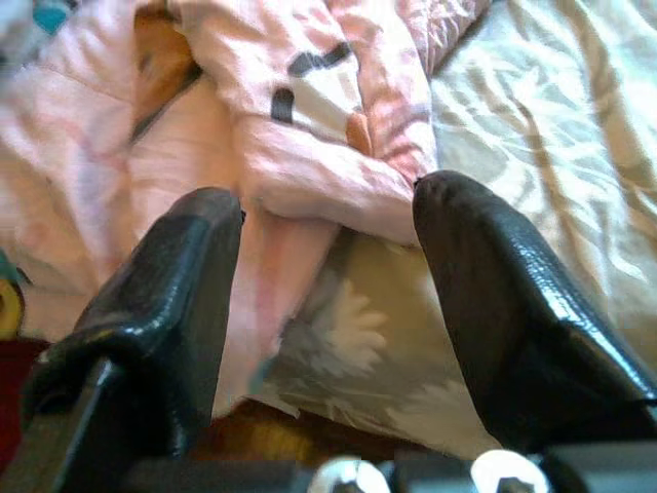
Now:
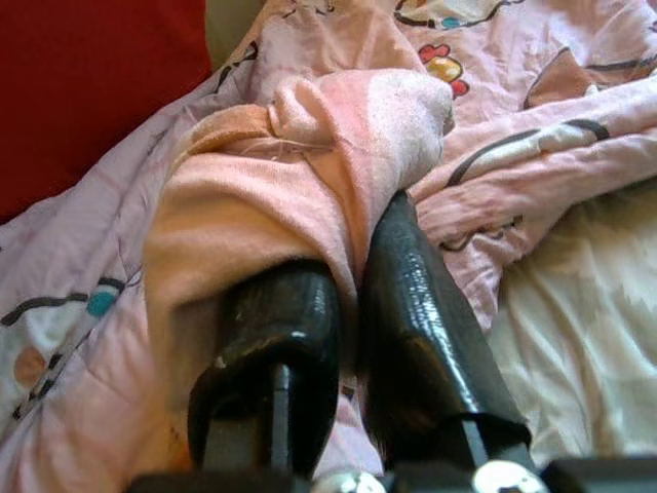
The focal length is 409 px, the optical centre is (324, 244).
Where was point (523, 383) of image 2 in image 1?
[522, 54]
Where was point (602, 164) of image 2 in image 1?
out of view
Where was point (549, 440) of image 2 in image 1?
[549, 90]
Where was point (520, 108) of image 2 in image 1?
out of view
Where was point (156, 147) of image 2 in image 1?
out of view
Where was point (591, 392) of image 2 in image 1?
[592, 54]
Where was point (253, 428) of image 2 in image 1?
on the gripper
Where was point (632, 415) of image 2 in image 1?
[633, 66]
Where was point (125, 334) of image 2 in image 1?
[83, 33]
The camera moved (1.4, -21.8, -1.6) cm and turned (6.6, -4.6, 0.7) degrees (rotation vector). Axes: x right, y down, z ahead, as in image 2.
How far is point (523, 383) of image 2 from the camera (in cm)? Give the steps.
Match in image 1: (522, 54)
Lens distortion: small
Corrected for the turn = (522, 54) rotated by (-6.6, 4.6, -0.7) degrees = (552, 99)
Parallax in y = 99 - 383 = -284 px
Pixels from centre = 99 - 244 = -145 px
Depth = (focal length * move down - pixels from centre * move ahead) / parallax = (409 * (-21.8) - (-145) * (-1.6)) / (-284) = (-8916.2 - 232) / (-284) = -9148.2 / (-284) = 32.2 cm
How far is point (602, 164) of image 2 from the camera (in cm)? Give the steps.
Match in image 1: out of view, so can't triangulate
Depth ≈ 34.6 cm
